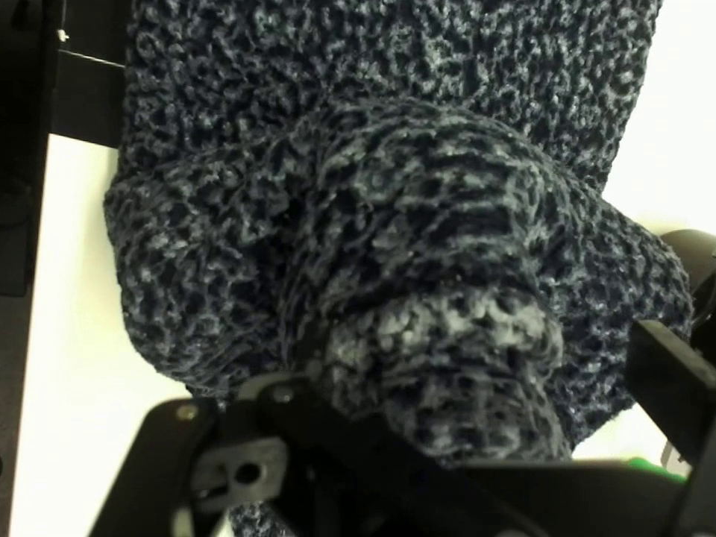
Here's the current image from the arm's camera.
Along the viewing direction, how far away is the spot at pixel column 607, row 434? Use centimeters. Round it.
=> Around 49 centimeters.
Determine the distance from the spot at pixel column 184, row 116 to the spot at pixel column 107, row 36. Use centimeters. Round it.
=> Around 8 centimeters.
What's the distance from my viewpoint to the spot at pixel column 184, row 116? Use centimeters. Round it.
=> Around 30 centimeters.
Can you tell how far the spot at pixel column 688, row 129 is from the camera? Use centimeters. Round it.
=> Around 40 centimeters.
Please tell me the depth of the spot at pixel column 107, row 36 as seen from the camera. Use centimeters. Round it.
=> Around 33 centimeters.
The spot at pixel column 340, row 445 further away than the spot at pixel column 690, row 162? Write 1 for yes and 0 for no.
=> 0
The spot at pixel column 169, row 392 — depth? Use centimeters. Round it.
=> Around 41 centimeters.
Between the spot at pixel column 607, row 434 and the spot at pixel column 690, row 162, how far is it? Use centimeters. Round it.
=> Around 25 centimeters.
